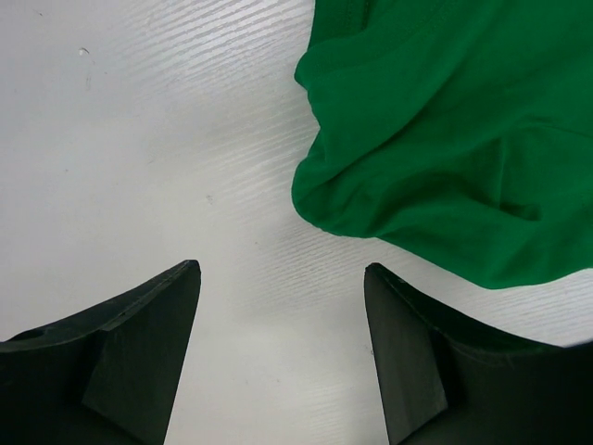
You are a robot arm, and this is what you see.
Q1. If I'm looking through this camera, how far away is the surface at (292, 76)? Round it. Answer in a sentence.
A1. The range from the camera to the surface at (292, 76) is 20 centimetres.

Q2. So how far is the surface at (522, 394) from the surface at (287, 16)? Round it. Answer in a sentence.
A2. The actual distance between the surface at (522, 394) and the surface at (287, 16) is close to 19 centimetres.

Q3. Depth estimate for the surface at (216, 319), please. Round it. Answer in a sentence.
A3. The camera sees the surface at (216, 319) at a depth of 26 centimetres.

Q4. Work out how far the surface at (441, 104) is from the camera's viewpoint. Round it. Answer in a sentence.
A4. The surface at (441, 104) is at a depth of 19 centimetres.

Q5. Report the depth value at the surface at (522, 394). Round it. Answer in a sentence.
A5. Looking through the camera, the surface at (522, 394) is about 5 centimetres away.

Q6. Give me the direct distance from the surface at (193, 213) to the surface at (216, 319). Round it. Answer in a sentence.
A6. The distance of the surface at (193, 213) from the surface at (216, 319) is about 8 centimetres.

